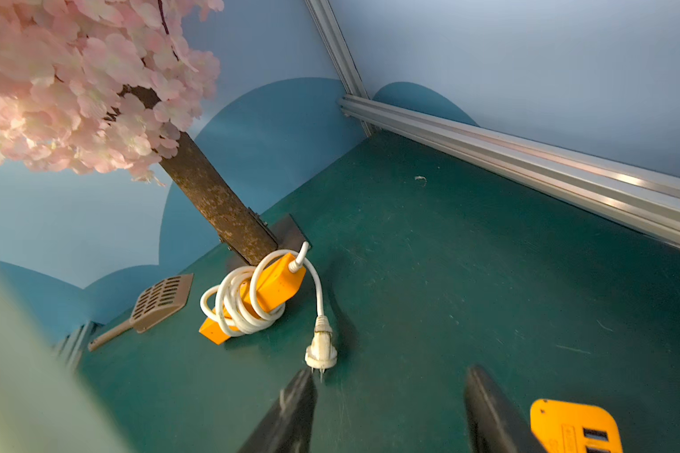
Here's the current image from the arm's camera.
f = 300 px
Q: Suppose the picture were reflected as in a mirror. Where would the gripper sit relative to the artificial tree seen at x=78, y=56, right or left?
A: left
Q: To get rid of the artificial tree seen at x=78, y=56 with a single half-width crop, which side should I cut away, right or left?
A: left
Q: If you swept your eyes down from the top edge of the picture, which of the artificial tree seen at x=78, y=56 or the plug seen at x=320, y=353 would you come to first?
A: the artificial tree
